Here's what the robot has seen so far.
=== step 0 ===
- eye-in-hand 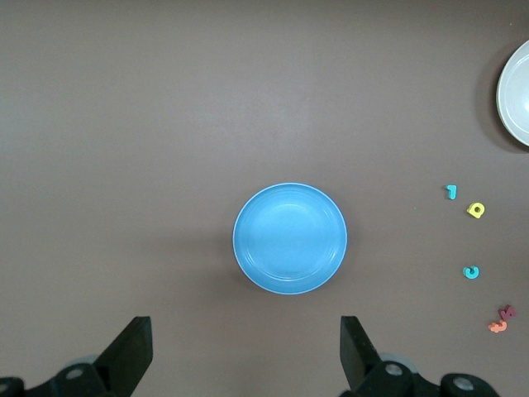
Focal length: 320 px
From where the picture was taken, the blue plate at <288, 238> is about 57cm away.
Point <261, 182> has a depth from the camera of 57cm.
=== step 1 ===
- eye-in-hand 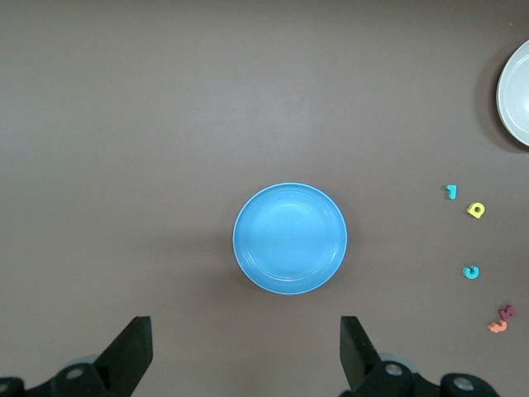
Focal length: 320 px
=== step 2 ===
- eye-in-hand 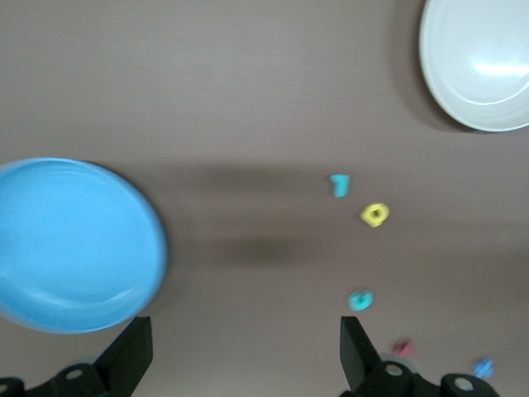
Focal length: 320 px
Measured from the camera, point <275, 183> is 37cm away.
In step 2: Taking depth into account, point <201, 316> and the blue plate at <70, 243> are 17cm apart.
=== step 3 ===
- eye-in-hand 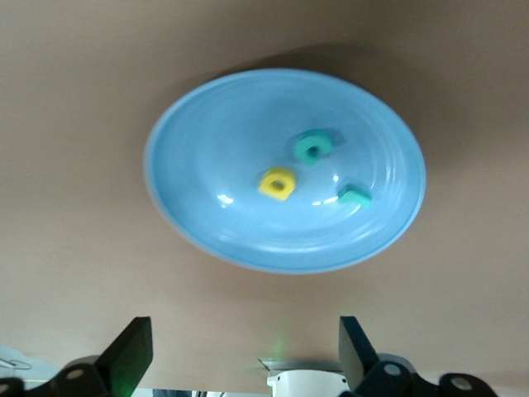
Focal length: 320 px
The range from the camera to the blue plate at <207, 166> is 24cm.
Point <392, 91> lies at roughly 19cm from the camera.
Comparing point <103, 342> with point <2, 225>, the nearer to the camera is point <2, 225>.
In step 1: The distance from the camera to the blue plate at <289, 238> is 57cm.
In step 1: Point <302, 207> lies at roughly 56cm from the camera.
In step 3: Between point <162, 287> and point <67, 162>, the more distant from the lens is point <162, 287>.
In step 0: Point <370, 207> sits 58cm from the camera.
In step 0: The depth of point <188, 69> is 55cm.
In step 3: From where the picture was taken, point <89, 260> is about 38cm away.
